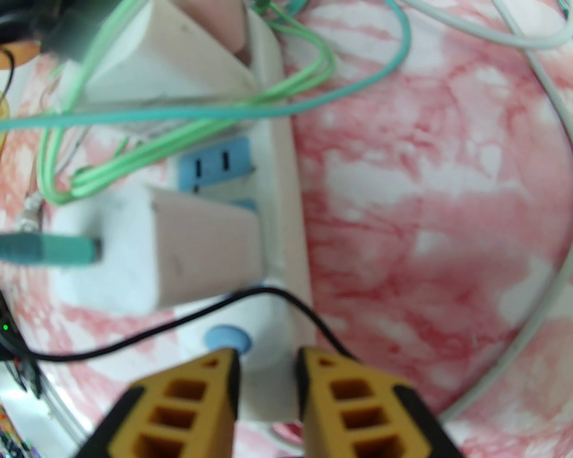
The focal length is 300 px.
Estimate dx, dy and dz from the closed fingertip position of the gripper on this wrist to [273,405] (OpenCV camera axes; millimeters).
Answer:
(0, 20, 2)

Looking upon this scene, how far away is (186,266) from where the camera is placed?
0.07 m

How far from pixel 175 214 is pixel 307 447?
7.5 centimetres

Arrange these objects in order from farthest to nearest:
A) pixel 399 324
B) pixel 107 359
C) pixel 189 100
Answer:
pixel 107 359 → pixel 399 324 → pixel 189 100

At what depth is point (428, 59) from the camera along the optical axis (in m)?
0.11

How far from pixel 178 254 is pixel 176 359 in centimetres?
11.2

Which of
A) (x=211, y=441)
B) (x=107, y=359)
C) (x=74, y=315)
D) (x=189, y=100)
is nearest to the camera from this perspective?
(x=211, y=441)

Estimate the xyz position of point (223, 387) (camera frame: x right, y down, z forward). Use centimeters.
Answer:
(-1.1, 4.2, 6.4)

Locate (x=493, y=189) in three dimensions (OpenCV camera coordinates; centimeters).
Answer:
(9.0, -1.1, 9.3)

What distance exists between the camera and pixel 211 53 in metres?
0.08

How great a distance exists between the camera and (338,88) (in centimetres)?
12.4

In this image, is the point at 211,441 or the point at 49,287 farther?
the point at 49,287

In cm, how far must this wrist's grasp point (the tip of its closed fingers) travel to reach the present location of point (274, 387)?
1.2

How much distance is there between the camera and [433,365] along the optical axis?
0.10 m

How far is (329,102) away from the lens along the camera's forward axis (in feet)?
0.41

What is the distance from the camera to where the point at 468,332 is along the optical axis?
9.1 centimetres

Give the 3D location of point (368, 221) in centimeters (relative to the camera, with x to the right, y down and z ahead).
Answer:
(3.9, 0.2, 11.4)

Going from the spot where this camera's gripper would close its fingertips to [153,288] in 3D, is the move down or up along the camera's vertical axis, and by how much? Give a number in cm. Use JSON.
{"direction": "up", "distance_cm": 3.4}

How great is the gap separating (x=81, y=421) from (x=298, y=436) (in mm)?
245

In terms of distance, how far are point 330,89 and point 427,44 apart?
0.06m

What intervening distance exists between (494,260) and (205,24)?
13.7cm

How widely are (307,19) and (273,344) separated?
157 mm

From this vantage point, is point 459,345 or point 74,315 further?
point 74,315

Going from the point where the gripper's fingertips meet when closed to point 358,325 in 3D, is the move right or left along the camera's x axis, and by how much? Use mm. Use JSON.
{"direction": "right", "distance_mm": 34}

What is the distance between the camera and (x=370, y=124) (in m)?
0.12

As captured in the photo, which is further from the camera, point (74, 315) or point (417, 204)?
point (74, 315)

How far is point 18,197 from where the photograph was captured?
283mm
